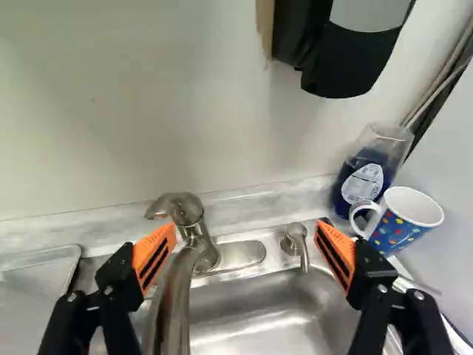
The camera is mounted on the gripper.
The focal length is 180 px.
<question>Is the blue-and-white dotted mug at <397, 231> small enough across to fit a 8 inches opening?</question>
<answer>yes</answer>
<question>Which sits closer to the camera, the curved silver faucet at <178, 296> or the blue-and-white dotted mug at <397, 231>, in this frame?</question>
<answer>the curved silver faucet</answer>
